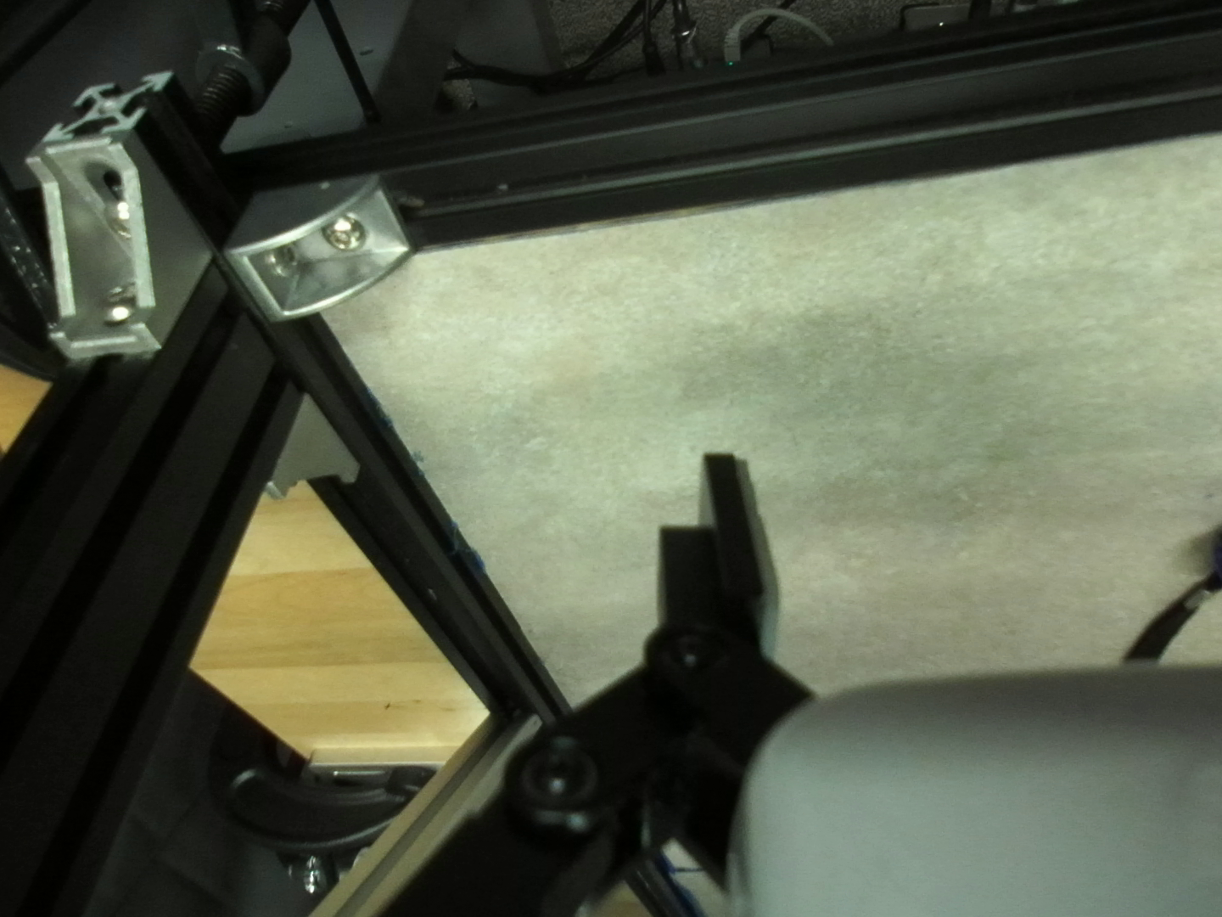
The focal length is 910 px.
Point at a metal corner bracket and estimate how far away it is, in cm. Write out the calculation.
Location: (319, 252)
Edges: (239, 274), (393, 207)
Size in pixels = sqrt((393 - 239)^2 + (274 - 207)^2) = 168 px
Physical size ≈ 3.4 cm
Distance from the camera = focal length * physical size / size in pixels = 910 * 3.4 / 168 = 18.4 cm
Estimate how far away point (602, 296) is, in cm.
20.8
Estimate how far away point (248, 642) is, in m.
0.37
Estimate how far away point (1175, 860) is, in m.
0.06
